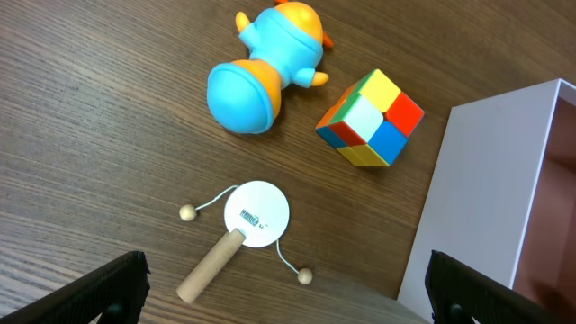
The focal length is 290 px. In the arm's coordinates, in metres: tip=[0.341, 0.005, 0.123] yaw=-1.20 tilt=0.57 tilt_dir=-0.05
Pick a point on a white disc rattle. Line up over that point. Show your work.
White disc rattle: pixel (256, 210)
Spot straight below the gripper: (243, 217)
Error right in the image ~ 0.011 m
Error up in the image ~ 0.005 m
Image right, in the arm's axes = (cos(yaw), sin(yaw)) = (cos(-1.20), sin(-1.20)) = (0.362, -0.932)
Image up, in the arm's axes = (-sin(yaw), cos(yaw)) = (0.932, 0.362)
Move = error right * image right + error up * image up = 0.011 * (0.362, -0.932) + 0.005 * (0.932, 0.362) = (0.009, -0.008) m
Target = tip + move = (0.341, 0.005) + (0.009, -0.008) = (0.350, -0.003) m
Distance to move = sqrt(0.009**2 + (-0.008)**2) = 0.012 m
Already lined up (within 0.02 m)? 0.012 < 0.02, so yes
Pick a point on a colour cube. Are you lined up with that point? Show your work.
Colour cube: pixel (366, 126)
Spot straight below the gripper: (243, 217)
Error right in the image ~ 0.079 m
Error up in the image ~ 0.066 m
Image right, in the arm's axes = (cos(yaw), sin(yaw)) = (cos(-1.20), sin(-1.20)) = (0.362, -0.932)
Image up, in the arm's axes = (-sin(yaw), cos(yaw)) = (0.932, 0.362)
Move = error right * image right + error up * image up = 0.079 * (0.362, -0.932) + 0.066 * (0.932, 0.362) = (0.090, -0.050) m
Target = tip + move = (0.341, 0.005) + (0.090, -0.050) = (0.431, -0.045) m
Distance to move = sqrt(0.090**2 + (-0.050)**2) = 0.103 m
Lined up (within 0.02 m)? 0.103 >= 0.02, so no
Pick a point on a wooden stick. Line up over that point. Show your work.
Wooden stick: pixel (229, 244)
Spot straight below the gripper: (243, 217)
Error right in the image ~ -0.010 m
Error up in the image ~ -0.018 m
Image right, in the arm's axes = (cos(yaw), sin(yaw)) = (cos(-1.20), sin(-1.20)) = (0.362, -0.932)
Image up, in the arm's axes = (-sin(yaw), cos(yaw)) = (0.932, 0.362)
Move = error right * image right + error up * image up = -0.010 * (0.362, -0.932) + (-0.018) * (0.932, 0.362) = (-0.020, 0.003) m
Target = tip + move = (0.341, 0.005) + (-0.020, 0.003) = (0.321, 0.008) m
Distance to move = sqrt((-0.020)**2 + 0.003**2) = 0.02022 m
Already lined up (within 0.02 m)? 0.02022 >= 0.02, so no
